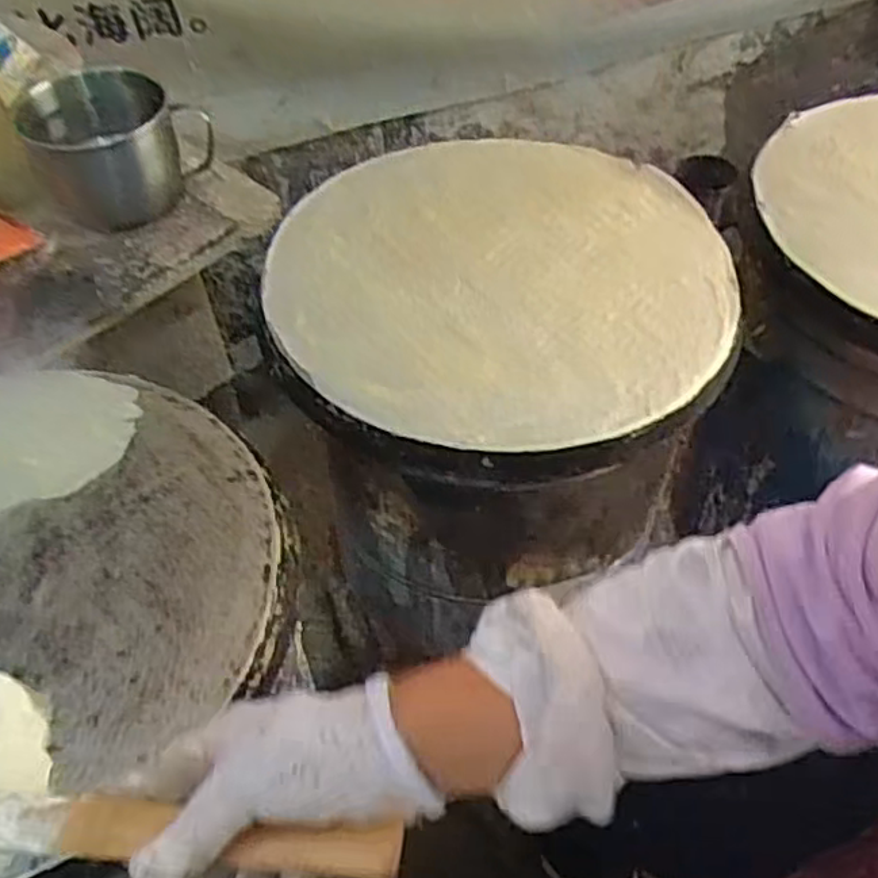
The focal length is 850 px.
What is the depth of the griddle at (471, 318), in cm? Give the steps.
Edges: (260, 296), (739, 296)
Physical size ≈ 39.6 cm
Size in pixels = 739 − 260 = 479 px
Depth = focal length × physical size ÷ size in pixels = 850 × 39.6 ÷ 479 = 70.3 cm
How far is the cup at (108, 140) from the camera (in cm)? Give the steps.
Edges: (17, 130), (181, 130)
Physical size ≈ 16.3 cm
Size in pixels = 181 − 17 = 164 px
Depth = focal length × physical size ÷ size in pixels = 850 × 16.3 ÷ 164 = 84.5 cm
